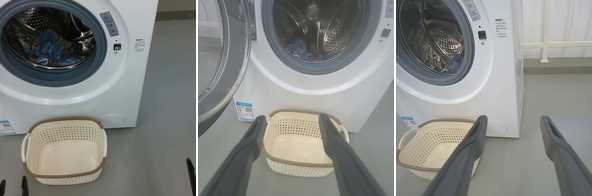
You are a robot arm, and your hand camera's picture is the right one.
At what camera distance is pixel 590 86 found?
2.806 ft

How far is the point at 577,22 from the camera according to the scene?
37.90 inches

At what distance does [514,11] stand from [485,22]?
85 mm

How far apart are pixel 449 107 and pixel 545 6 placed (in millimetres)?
994

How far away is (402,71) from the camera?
1.750 feet

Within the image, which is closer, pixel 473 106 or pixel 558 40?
pixel 473 106

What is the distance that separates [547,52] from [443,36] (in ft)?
3.017

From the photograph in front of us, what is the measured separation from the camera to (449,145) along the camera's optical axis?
640 mm

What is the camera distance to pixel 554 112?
0.708 metres

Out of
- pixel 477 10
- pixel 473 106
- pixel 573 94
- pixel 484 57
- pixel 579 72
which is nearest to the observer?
pixel 477 10

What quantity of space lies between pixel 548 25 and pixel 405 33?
3.087ft

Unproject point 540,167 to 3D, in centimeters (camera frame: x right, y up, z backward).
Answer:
(17.0, -25.8, -46.8)

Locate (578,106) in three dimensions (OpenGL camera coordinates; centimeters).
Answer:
(49.0, -4.7, -71.7)

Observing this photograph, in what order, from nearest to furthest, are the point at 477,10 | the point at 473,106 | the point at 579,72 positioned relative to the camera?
the point at 477,10 → the point at 473,106 → the point at 579,72

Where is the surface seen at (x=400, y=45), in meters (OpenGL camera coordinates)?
(-0.338, 0.189, -0.510)

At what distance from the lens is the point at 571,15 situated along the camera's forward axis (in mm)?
950

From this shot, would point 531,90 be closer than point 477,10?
No

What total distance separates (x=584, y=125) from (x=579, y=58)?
823mm

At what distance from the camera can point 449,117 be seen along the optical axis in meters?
0.596

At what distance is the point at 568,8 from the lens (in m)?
0.934

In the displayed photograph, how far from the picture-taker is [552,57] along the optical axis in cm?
121.8

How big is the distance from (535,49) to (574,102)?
636mm
